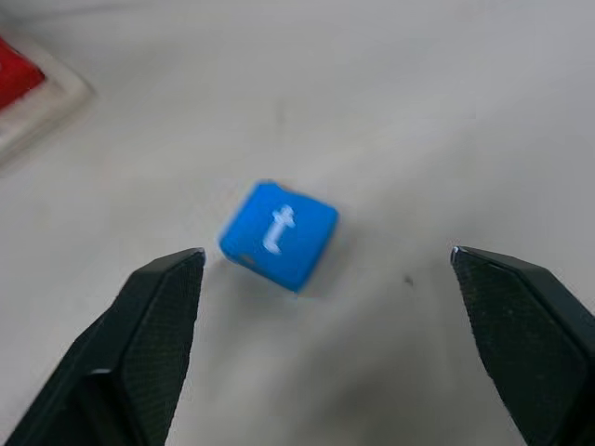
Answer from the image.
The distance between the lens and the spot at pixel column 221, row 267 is 12.5cm.
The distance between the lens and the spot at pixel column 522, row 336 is 7.0cm.
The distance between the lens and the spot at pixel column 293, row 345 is 11.1cm.
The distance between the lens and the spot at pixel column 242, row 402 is 10.2cm.
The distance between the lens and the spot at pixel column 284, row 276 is 11.2cm.
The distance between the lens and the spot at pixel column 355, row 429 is 9.8cm.
